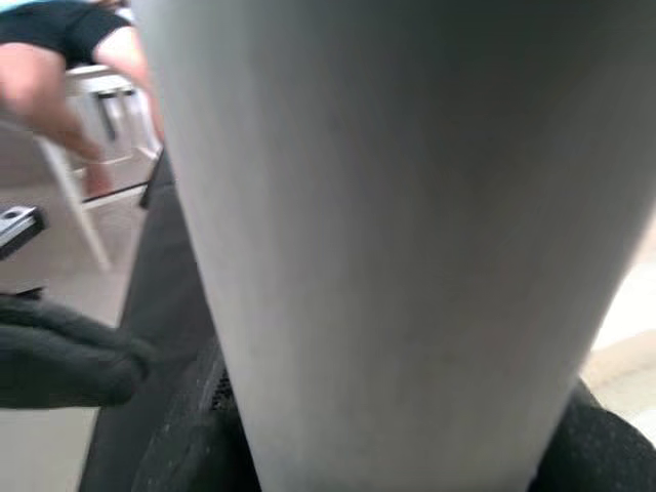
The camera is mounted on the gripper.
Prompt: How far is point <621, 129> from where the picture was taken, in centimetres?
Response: 3.8 centimetres

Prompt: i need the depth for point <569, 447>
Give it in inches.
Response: 2.5 inches

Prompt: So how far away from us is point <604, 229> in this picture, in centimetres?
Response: 4.4 centimetres

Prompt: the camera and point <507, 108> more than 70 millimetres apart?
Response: no

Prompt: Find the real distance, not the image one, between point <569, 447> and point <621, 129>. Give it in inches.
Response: 1.9 inches

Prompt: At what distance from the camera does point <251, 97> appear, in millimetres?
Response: 38 millimetres

